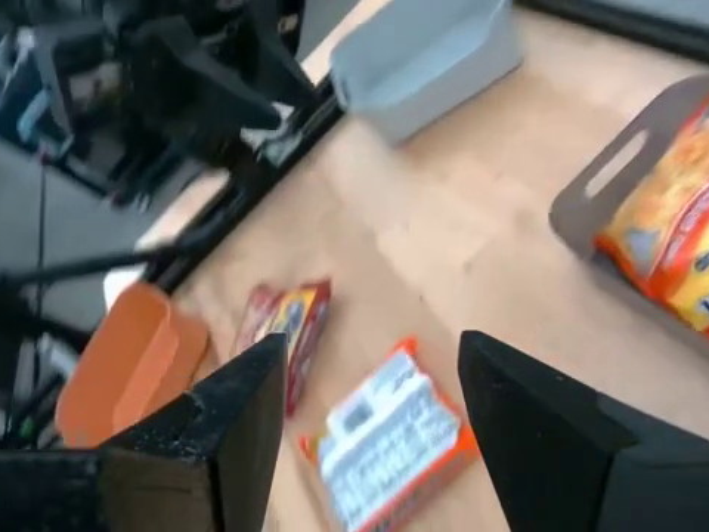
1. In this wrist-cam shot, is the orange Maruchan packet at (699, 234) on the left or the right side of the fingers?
right
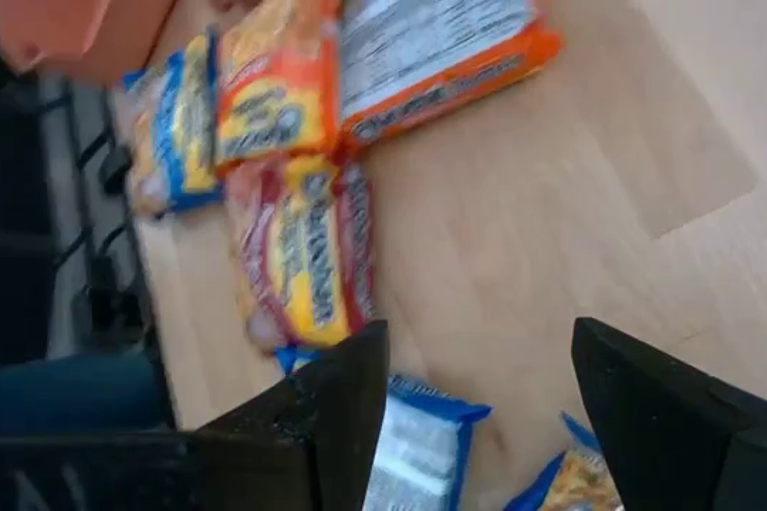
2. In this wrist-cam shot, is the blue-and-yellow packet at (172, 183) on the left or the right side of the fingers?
left
